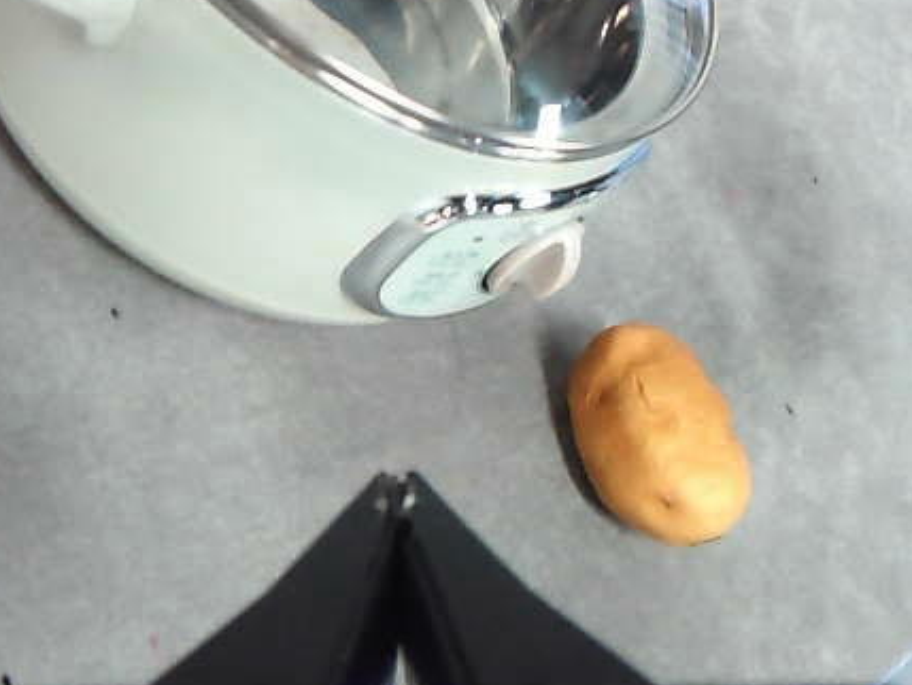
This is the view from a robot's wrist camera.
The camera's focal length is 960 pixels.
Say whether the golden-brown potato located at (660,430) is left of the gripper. no
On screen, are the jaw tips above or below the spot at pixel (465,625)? above
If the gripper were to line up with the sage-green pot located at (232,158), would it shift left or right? left
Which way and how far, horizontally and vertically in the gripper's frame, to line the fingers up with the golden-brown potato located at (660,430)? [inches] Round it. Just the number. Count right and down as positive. [4, 4]
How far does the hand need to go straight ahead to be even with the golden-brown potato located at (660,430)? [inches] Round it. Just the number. 9
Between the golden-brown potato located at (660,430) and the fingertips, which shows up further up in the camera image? the golden-brown potato located at (660,430)
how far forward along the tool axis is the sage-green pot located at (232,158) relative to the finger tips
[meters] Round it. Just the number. 0.17
